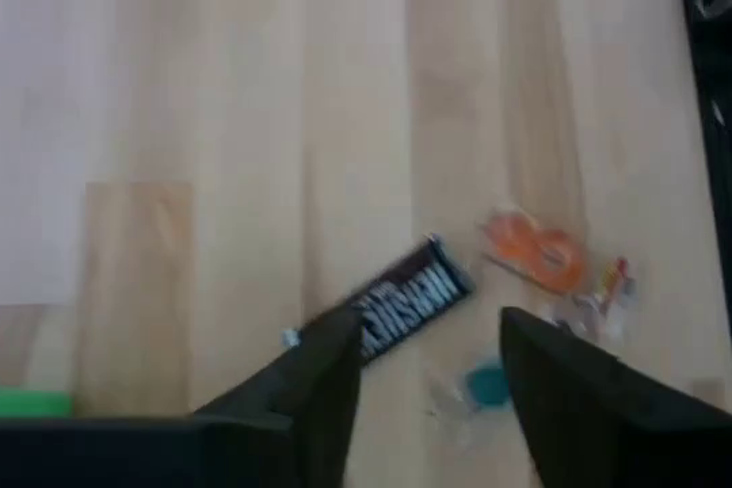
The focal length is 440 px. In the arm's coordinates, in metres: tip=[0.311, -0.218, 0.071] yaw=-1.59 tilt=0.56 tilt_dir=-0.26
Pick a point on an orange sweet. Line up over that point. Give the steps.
Orange sweet: pixel (536, 251)
Going straight down, the gripper lands at: (396, 328)
Error right in the picture ~ 0.061 m
Error up in the picture ~ 0.032 m
Picture right, in the arm's axes = (cos(yaw), sin(yaw)) = (cos(-1.59), sin(-1.59)) = (-0.019, -1.000)
Picture up, in the arm's axes = (-sin(yaw), cos(yaw)) = (1.000, -0.019)
Move = error right * picture right + error up * picture up = 0.061 * (-0.019, -1.000) + 0.032 * (1.000, -0.019) = (0.031, -0.062) m
Goal = tip + move = (0.311, -0.218) + (0.031, -0.062) = (0.342, -0.280) m
Distance to move = sqrt(0.031**2 + (-0.062)**2) = 0.069 m
Lined up before the move (within 0.02 m)? 0.069 >= 0.02, so no
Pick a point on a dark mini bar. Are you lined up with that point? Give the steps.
Dark mini bar: pixel (414, 298)
Going straight down, the gripper lands at: (396, 328)
Error right in the picture ~ 0.007 m
Error up in the picture ~ 0.012 m
Picture right, in the arm's axes = (cos(yaw), sin(yaw)) = (cos(-1.59), sin(-1.59)) = (-0.019, -1.000)
Picture up, in the arm's axes = (-sin(yaw), cos(yaw)) = (1.000, -0.019)
Move = error right * picture right + error up * picture up = 0.007 * (-0.019, -1.000) + 0.012 * (1.000, -0.019) = (0.012, -0.007) m
Goal = tip + move = (0.311, -0.218) + (0.012, -0.007) = (0.323, -0.225) m
Distance to move = sqrt(0.012**2 + (-0.007)**2) = 0.014 m
Lined up (within 0.02 m)? 0.014 < 0.02, so yes
